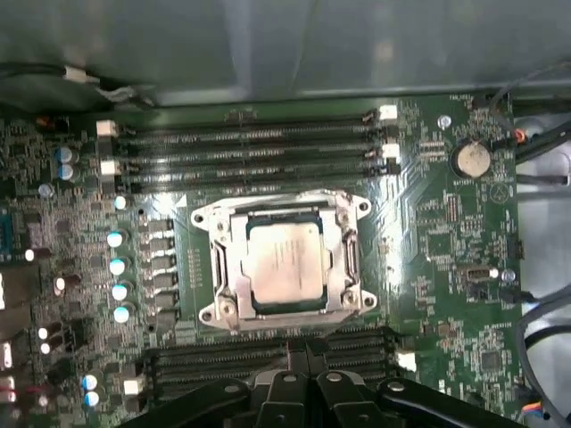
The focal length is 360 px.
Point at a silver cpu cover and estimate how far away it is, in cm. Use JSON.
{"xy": [284, 250], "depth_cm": 19.5}
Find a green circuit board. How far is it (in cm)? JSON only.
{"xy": [439, 226], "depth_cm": 21.0}
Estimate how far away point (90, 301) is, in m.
0.20
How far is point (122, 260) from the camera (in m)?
0.19
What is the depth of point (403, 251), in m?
0.21
